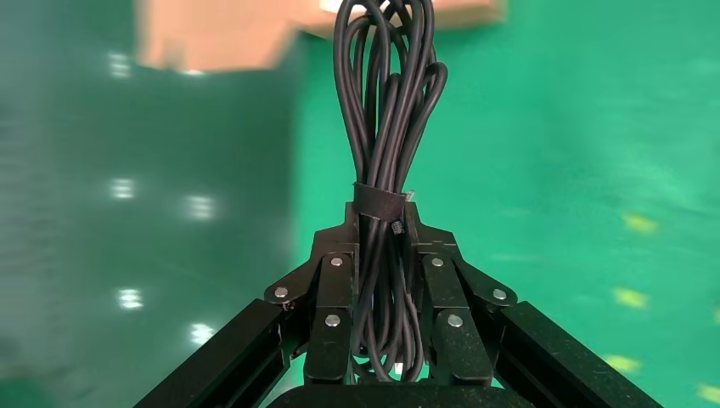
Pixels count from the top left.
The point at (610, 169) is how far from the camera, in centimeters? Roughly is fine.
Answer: Its depth is about 28 cm.
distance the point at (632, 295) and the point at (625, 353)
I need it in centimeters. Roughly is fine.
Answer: My estimate is 5 cm.
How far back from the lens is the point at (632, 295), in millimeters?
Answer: It's 288 mm away.
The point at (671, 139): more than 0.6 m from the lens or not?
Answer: No
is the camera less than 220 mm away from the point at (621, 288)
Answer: No
